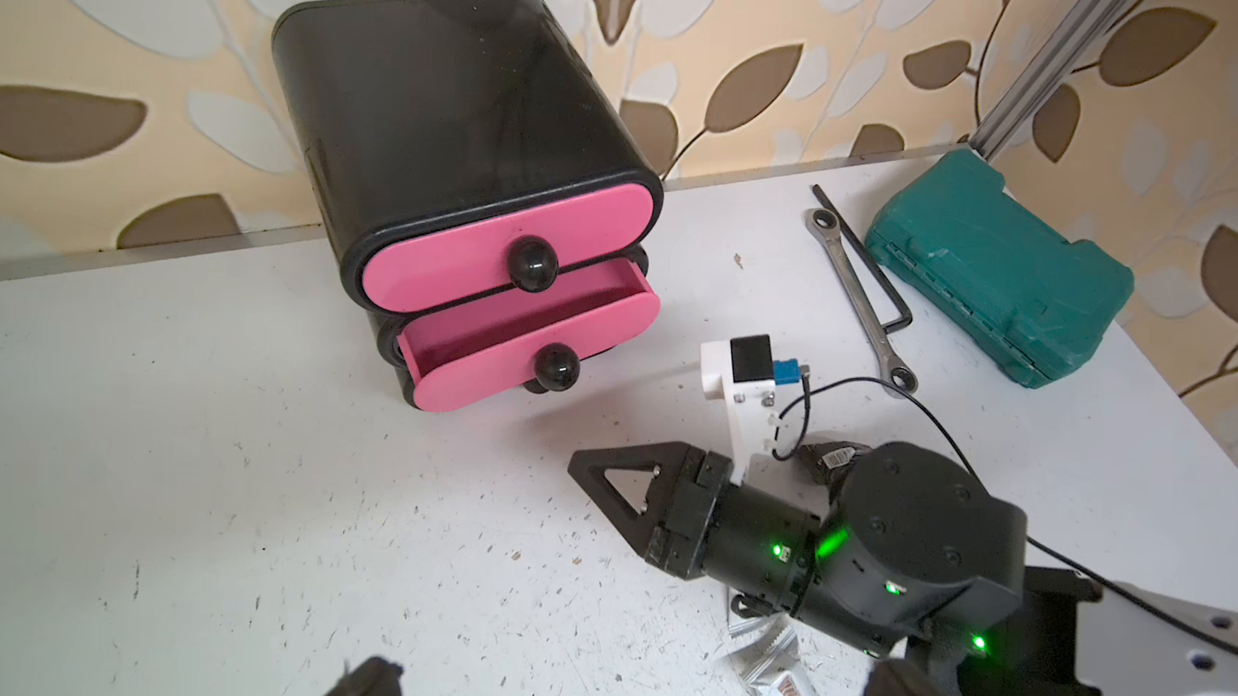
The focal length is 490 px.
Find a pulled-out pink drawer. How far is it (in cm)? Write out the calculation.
Position in the image: (474, 348)
Endpoints: (408, 372), (652, 291)
Size in pixels = √((652 − 408)² + (372 − 291)²) = 257 px
Real size ≈ 17.6 cm
Distance = focal length × real size ÷ size in pixels = 490 × 17.6 ÷ 257 = 33.6 cm
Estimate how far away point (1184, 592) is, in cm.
43.4
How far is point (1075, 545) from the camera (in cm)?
43.7
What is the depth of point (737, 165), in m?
0.60
